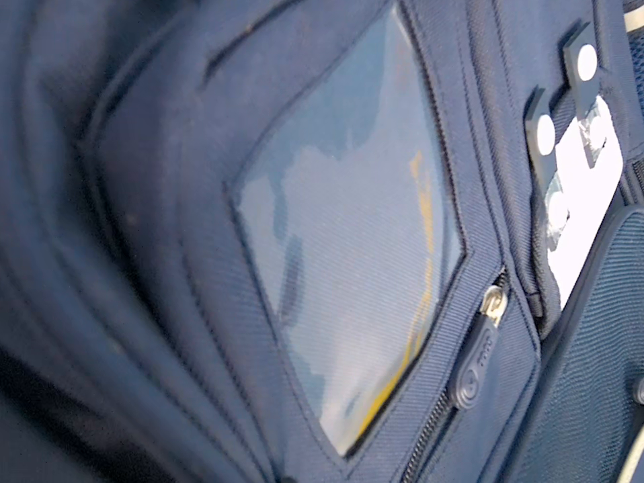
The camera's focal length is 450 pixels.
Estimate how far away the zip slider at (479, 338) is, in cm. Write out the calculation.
Physical span ≈ 4.7 cm
Edge pixels: (458, 408), (501, 271)
Span in the image = sqrt((501 - 458)^2 + (408 - 271)^2) = 144 px
Depth = focal length * physical span / span in the image = 450 * 4.7 / 144 = 14.7 cm
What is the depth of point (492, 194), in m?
0.151
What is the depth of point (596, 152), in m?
0.200
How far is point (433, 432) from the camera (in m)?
0.144
